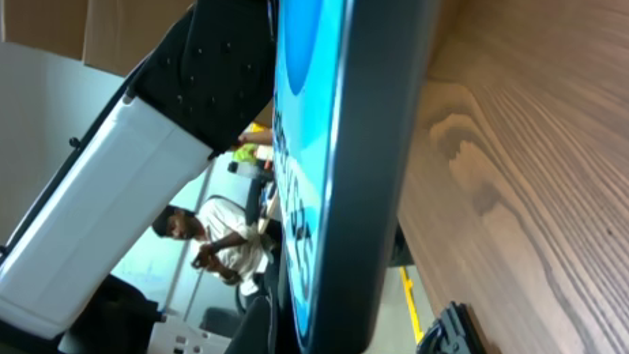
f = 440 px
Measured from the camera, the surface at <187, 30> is 200 millimeters away.
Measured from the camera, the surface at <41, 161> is 2840 millimeters away.
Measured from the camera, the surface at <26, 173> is 2868 millimeters away.
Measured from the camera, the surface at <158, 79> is 210 millimeters away.
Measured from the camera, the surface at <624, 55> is 429 millimeters away.
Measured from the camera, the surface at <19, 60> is 2600 millimeters away.
